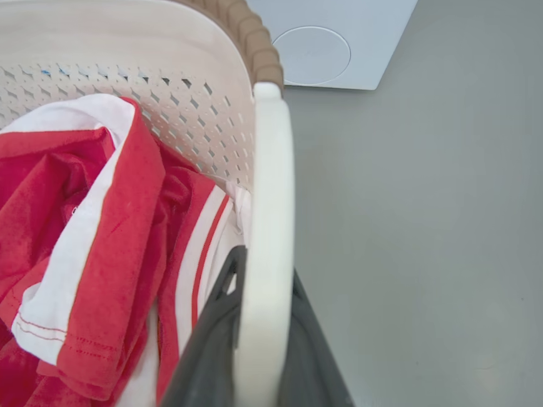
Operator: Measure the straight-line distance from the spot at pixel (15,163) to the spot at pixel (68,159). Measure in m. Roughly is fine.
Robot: 0.03 meters.
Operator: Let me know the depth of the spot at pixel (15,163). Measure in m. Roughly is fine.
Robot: 0.17 meters.
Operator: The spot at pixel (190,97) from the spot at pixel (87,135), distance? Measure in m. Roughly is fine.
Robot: 0.06 meters.
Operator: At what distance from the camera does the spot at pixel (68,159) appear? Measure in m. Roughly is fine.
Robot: 0.17 meters.
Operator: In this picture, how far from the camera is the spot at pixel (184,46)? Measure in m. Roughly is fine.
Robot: 0.15 meters.
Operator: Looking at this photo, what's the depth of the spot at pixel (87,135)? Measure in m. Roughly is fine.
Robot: 0.17 meters.
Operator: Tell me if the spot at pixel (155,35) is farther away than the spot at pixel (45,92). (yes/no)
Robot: No.
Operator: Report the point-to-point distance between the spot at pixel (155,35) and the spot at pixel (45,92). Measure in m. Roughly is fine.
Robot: 0.09 meters.
